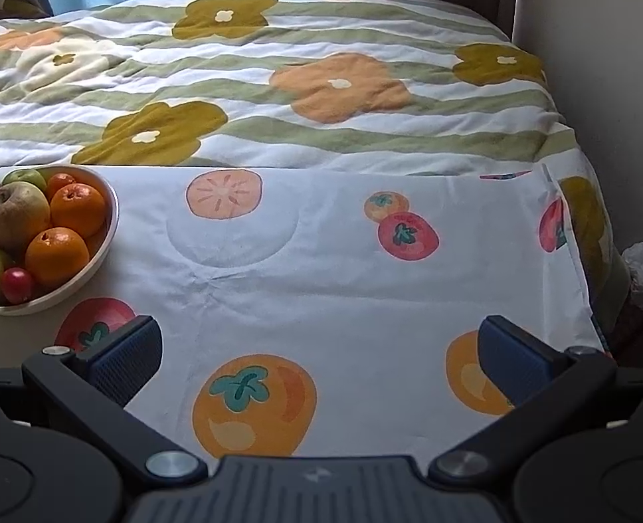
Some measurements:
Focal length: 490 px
[INFO] measured depth of point (91,63): 106 centimeters.
[INFO] the bowl at (111,210) depth from viewpoint: 45 centimeters.
[INFO] point (416,10) z-depth: 125 centimeters.
[INFO] point (593,201) depth from viewpoint: 75 centimeters.
[INFO] shallower of point (179,244) and point (181,143): Point (179,244).
[INFO] lens-to-point (64,211) distance: 43 centimeters.
[INFO] camera-to-point (319,29) distance: 114 centimeters.
[INFO] real distance point (319,29) to the bowl at (111,210): 90 centimeters.
